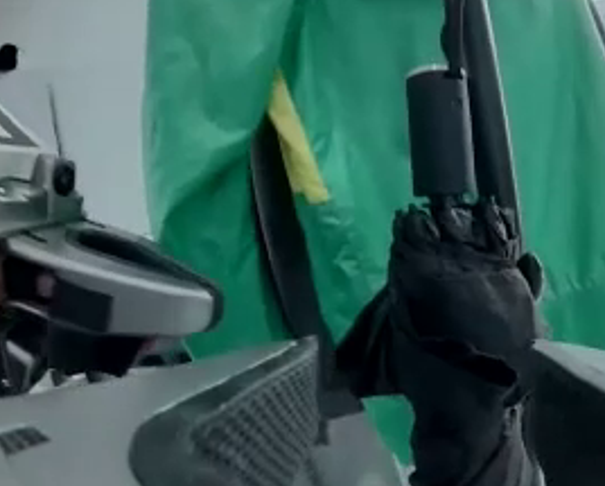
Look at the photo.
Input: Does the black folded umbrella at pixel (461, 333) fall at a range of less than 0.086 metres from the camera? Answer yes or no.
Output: No
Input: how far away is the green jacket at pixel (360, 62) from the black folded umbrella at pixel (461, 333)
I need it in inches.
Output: About 9.3 inches
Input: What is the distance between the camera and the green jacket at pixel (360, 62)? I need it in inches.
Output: About 10.5 inches
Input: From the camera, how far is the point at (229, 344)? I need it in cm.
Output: About 32.9 centimetres
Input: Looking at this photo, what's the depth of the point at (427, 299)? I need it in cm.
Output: About 15.1 centimetres
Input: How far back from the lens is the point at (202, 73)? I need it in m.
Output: About 0.245 metres
